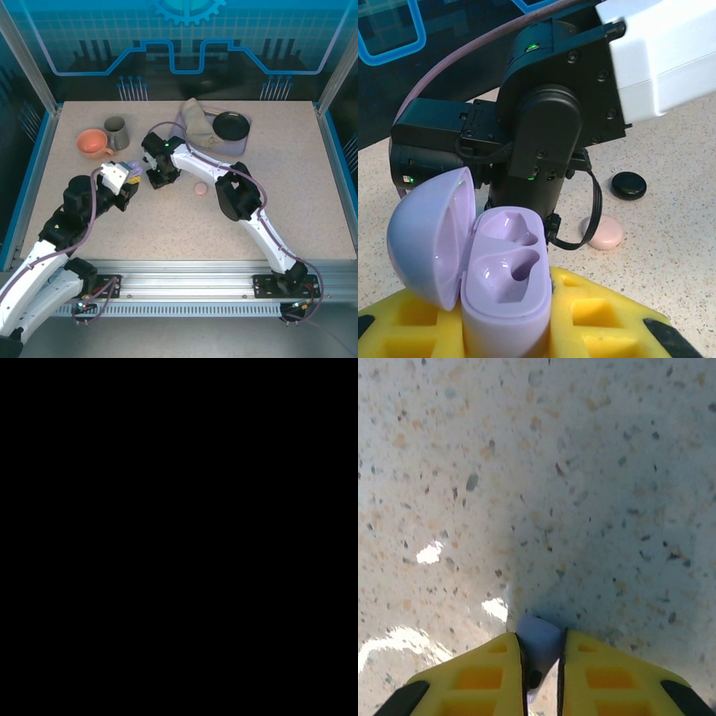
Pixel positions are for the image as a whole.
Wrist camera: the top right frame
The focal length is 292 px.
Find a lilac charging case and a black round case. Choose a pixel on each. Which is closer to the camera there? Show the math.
Lilac charging case: pixel (507, 280), depth ≈ 6.9 cm
Black round case: pixel (629, 185), depth ≈ 41.6 cm
Depths: 6.9 < 41.6
Closer to the camera: lilac charging case
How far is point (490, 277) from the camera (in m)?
0.068
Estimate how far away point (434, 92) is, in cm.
63.0
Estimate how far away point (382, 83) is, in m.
0.556
